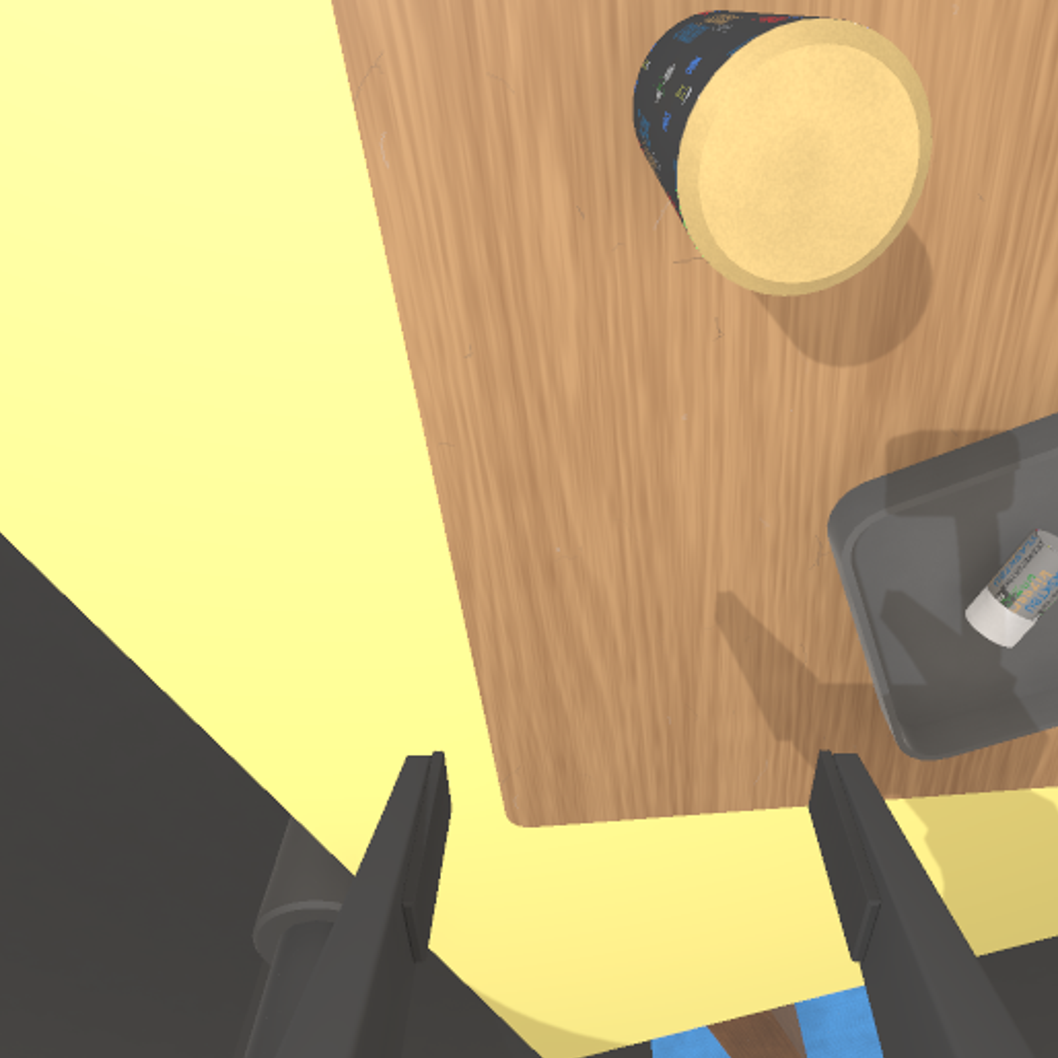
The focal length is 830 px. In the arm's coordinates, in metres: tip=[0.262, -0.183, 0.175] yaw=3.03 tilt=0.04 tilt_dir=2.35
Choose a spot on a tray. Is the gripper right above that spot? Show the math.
Tray: pixel (978, 530)
Spot straight below the gripper: (590, 345)
Gap right in the picture ≈ 0.177 m
Gap up in the picture ≈ -0.088 m
Picture right, in the arm's axes = (cos(yaw), sin(yaw)) = (cos(3.03), sin(3.03)) = (-0.994, 0.111)
Picture up, in the arm's axes = (-sin(yaw), cos(yaw)) = (-0.111, -0.994)
Move = gap right × picture right + gap up × picture up = 0.177 × (-0.994, 0.111) + (-0.088) × (-0.111, -0.994) = (-0.166, 0.107) m
Goal = tip + move = (0.262, -0.183) + (-0.166, 0.107) = (0.096, -0.076) m
Distance to move = √((-0.166)² + 0.107²) = 0.197 m
Lined up (within 0.02 m)? 0.197 ≥ 0.02, so no
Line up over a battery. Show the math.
Battery: pixel (1026, 587)
Spot straight below the gripper: (590, 345)
Gap right in the picture ≈ 0.193 m
Gap up in the picture ≈ -0.104 m
Picture right, in the arm's axes = (cos(yaw), sin(yaw)) = (cos(3.03), sin(3.03)) = (-0.994, 0.111)
Picture up, in the arm's axes = (-sin(yaw), cos(yaw)) = (-0.111, -0.994)
Move = gap right × picture right + gap up × picture up = 0.193 × (-0.994, 0.111) + (-0.104) × (-0.111, -0.994) = (-0.180, 0.125) m
Goal = tip + move = (0.262, -0.183) + (-0.180, 0.125) = (0.082, -0.058) m
Distance to move = √((-0.180)² + 0.125²) = 0.219 m
Lined up already (within 0.02 m)? 0.219 ≥ 0.02, so no
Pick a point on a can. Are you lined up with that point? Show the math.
Can: pixel (785, 143)
Spot straight below the gripper: (590, 345)
Gap right in the picture ≈ 0.035 m
Gap up in the picture ≈ 0.089 m
Picture right, in the arm's axes = (cos(yaw), sin(yaw)) = (cos(3.03), sin(3.03)) = (-0.994, 0.111)
Picture up, in the arm's axes = (-sin(yaw), cos(yaw)) = (-0.111, -0.994)
Move = gap right × picture right + gap up × picture up = 0.035 × (-0.994, 0.111) + 0.089 × (-0.111, -0.994) = (-0.045, -0.085) m
Goal = tip + move = (0.262, -0.183) + (-0.045, -0.085) = (0.217, -0.268) m
Distance to move = √((-0.045)² + (-0.085)²) = 0.096 m
Lined up (within 0.02 m)? 0.096 ≥ 0.02, so no
